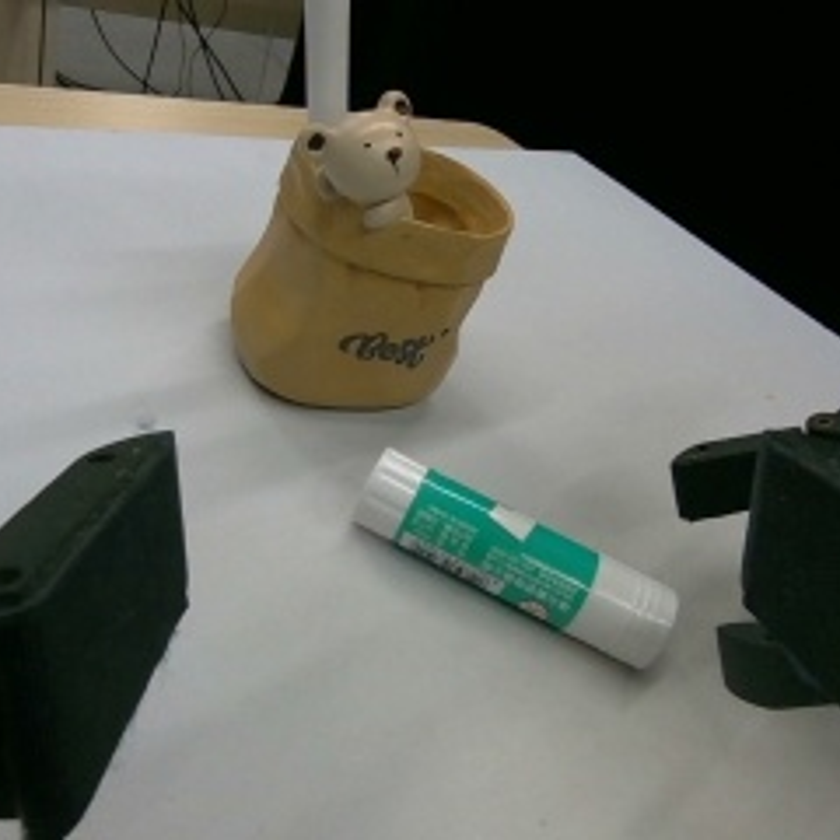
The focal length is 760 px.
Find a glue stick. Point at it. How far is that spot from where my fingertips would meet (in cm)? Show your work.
Where the fingertips would meet: at (470, 470), depth ≈ 11.4 cm
Glue stick: at (516, 558), depth ≈ 21.8 cm
Ahead = object depth − fingertip depth = 21.8 − 11.4 = 10.4 cm
Right of the fingertips ≈ 2.2 cm
Down from the fingertips ≈ 3.2 cm
Total distance = √(ahead² + right² + down²) = √(10.4² + 2.2² + 3.2²) = 11.1 cm
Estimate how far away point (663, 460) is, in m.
0.325
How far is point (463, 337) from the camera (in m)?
0.347
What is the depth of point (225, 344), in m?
0.282
